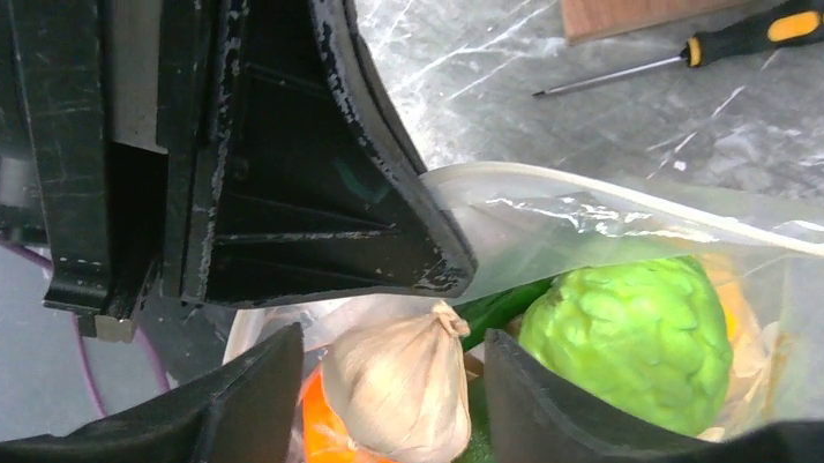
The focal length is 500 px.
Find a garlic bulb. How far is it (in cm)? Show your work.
Location: (397, 387)
Edge pixels: (394, 318), (396, 462)
Apparent span = sqrt((396 - 394)^2 + (462 - 318)^2) = 144 px
Physical span: about 4.5 cm
Distance = focal length * physical span / apparent span = 500 * 4.5 / 144 = 15.6 cm
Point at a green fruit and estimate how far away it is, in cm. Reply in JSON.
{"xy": [628, 329], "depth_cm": 15.0}
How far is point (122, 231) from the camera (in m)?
0.103
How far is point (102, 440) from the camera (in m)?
0.065
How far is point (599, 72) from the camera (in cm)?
34.0
